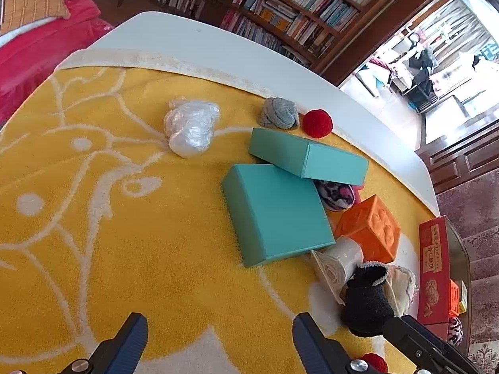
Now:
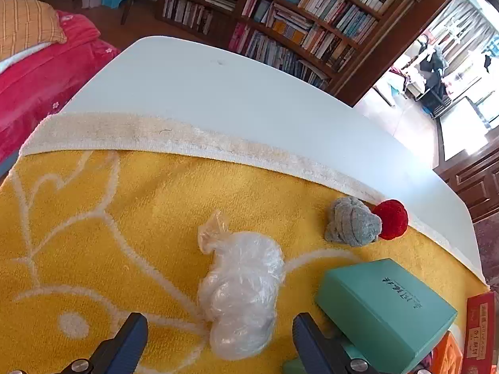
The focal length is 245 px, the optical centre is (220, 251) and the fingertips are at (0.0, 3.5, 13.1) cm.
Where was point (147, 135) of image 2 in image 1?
[144, 60]
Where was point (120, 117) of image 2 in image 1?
[126, 51]
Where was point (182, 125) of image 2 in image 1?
[166, 56]
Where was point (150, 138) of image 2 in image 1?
[145, 61]
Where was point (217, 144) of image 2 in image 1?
[187, 67]
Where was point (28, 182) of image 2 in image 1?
[62, 81]
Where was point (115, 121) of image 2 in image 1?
[124, 53]
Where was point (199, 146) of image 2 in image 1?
[175, 67]
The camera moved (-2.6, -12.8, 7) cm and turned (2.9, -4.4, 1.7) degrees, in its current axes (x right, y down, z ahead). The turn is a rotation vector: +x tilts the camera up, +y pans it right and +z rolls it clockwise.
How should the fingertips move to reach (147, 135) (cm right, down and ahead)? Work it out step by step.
Match in image 1: (144, 60)
Lens distortion: too large to triangulate
Depth ≈ 16.6 cm
Right of the camera ≈ -5.6 cm
Down from the camera ≈ -8.8 cm
From the fingertips = (right, down, depth) − fingertips = (-5.6, -8.8, 16.6) − (0.0, 3.5, 13.1) = (-5.6, -12.3, 3.5) cm
Between the fingers? no
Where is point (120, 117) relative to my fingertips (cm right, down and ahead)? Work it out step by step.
Match in image 1: (126, 51)
Lens distortion: too large to triangulate
Depth ≈ 16.4 cm
Right of the camera ≈ -8.0 cm
Down from the camera ≈ -10.7 cm
From the fingertips = (right, down, depth) − fingertips = (-8.0, -10.7, 16.4) − (0.0, 3.5, 13.1) = (-8.0, -14.2, 3.3) cm
Between the fingers? no
